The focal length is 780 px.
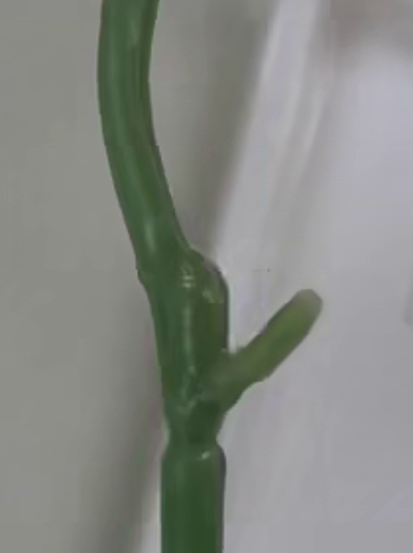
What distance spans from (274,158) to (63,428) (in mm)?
128

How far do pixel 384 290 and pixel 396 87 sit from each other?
71 millimetres

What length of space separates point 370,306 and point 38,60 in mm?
156

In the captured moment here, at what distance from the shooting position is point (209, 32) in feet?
0.985

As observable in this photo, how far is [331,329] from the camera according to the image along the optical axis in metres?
0.281

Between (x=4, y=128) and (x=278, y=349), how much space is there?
13.5 centimetres

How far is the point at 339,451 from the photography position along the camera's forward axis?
0.903 feet

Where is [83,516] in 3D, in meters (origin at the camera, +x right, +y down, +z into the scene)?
(-0.048, 0.093, 0.289)

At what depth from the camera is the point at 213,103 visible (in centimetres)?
29.8

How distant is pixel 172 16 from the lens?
0.303m

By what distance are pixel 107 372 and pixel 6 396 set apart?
0.042m

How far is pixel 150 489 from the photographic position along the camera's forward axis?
0.939ft

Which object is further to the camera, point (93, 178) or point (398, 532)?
point (93, 178)

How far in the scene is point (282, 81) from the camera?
295 mm

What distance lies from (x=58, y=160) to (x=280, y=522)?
160 mm

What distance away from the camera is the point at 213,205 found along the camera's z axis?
0.294 m

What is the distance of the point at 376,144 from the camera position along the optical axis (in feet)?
0.938

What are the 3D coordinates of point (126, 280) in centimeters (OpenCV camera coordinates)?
(-3.0, 0.2, 29.5)

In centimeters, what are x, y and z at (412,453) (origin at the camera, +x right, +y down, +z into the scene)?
(7.3, 6.3, 27.2)
